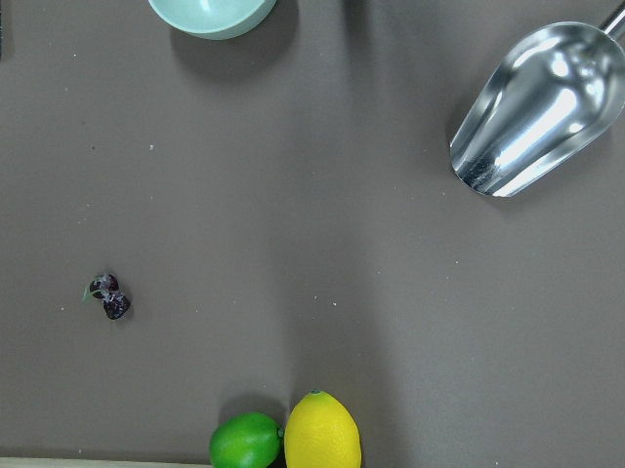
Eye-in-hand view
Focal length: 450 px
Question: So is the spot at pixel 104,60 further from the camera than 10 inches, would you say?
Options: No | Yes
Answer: Yes

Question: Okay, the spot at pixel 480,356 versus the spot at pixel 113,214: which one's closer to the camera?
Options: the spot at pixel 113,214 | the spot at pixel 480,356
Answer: the spot at pixel 480,356

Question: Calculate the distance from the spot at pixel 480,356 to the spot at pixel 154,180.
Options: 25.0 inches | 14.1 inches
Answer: 14.1 inches

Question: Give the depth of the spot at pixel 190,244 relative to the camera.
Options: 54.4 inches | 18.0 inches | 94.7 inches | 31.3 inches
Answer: 18.0 inches

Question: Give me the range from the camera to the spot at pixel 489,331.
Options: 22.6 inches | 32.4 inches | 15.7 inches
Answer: 15.7 inches

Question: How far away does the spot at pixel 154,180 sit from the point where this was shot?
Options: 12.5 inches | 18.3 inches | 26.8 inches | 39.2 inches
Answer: 18.3 inches

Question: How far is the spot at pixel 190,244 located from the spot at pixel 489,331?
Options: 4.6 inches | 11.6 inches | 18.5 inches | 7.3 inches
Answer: 11.6 inches

